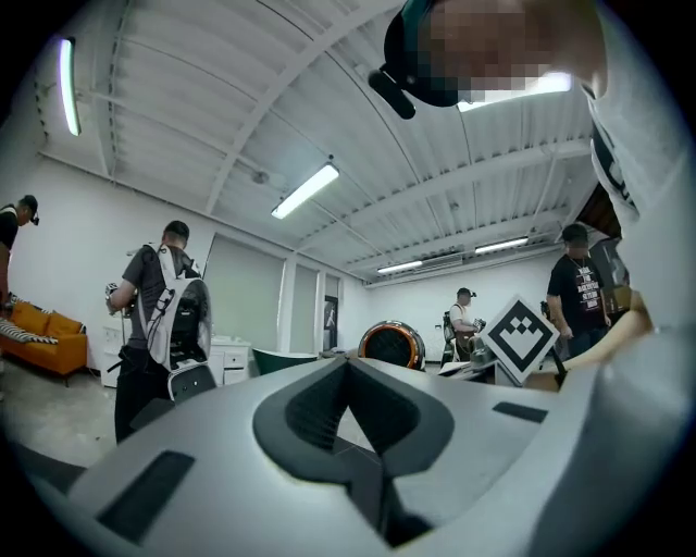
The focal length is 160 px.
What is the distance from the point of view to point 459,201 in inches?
86.34

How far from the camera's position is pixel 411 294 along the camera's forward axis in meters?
4.456

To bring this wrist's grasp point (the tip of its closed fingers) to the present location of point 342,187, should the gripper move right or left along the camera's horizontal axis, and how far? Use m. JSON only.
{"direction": "left", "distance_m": 0.091}

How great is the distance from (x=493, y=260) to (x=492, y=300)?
96.7 cm

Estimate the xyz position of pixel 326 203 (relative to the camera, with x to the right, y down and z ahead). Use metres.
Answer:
(-0.332, -1.149, 2.447)

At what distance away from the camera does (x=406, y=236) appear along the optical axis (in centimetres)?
330.2

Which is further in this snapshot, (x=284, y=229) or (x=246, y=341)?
(x=284, y=229)

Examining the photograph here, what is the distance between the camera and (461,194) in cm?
203.6

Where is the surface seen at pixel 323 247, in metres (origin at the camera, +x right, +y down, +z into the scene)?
(-0.580, -0.700, 3.839)

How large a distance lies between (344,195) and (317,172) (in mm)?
803

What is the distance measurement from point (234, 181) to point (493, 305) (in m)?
5.604

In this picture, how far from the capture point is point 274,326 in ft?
10.425

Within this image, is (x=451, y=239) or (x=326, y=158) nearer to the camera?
(x=326, y=158)

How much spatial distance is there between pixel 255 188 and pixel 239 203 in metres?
0.509

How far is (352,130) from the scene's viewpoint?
133.0 centimetres

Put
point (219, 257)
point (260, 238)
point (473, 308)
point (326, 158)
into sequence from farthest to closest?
point (473, 308) → point (260, 238) → point (219, 257) → point (326, 158)

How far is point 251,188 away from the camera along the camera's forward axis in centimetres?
201.6

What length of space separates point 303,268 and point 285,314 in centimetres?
129.0

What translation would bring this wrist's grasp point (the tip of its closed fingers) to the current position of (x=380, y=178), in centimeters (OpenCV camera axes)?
(41.3, -134.1, 184.1)

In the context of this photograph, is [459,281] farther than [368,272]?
No

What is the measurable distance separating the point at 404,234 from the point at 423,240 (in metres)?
0.577

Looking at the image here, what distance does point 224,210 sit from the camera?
235.8cm

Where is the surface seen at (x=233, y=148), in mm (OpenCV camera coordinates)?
(-1197, -1344, 1244)

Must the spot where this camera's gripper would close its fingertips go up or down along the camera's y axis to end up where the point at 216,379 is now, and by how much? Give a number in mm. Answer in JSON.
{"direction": "down", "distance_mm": 1335}

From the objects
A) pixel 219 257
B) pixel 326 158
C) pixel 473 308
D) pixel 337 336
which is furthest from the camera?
pixel 337 336

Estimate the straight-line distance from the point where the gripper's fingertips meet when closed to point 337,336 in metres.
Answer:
4.814

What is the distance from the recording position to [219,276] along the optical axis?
8.064 feet
